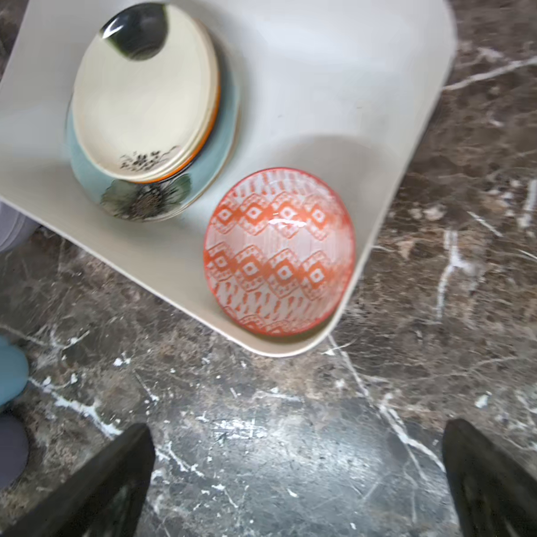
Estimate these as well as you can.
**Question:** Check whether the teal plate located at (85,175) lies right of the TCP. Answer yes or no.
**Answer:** no

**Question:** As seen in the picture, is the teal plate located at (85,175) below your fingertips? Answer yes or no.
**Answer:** no

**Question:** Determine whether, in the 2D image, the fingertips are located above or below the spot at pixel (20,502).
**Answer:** above

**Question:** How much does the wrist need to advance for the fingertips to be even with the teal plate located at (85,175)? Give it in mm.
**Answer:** 259mm

